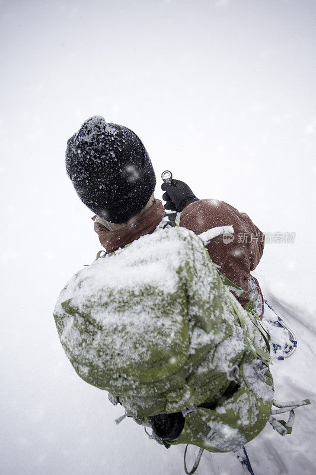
Between the brown jacket @ (199, 223) and the green backpack @ (171, 339), the one that lies farther from the camera is the brown jacket.
From the lens, the snow-covered hat @ (109, 169) is about 49.8 cm away.
Going straight from the green backpack @ (171, 339) to the brown jacket @ (199, 223) covers 35.5 cm.
Between the snow-covered hat @ (109, 169) and pixel (181, 295), the distance is 30.2 cm.
Measured from the camera, pixel (181, 295) is 41.7 cm away.
